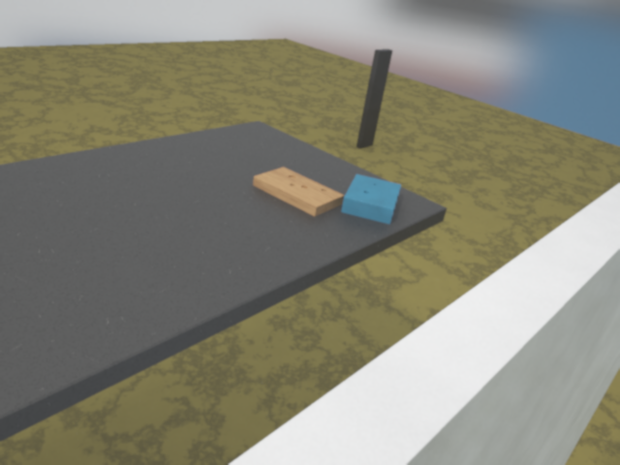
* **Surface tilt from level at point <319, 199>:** 1°
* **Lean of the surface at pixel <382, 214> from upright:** 0°
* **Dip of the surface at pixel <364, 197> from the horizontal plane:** 1°
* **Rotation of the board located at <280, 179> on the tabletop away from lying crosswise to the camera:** 39°
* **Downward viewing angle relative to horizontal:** 29°
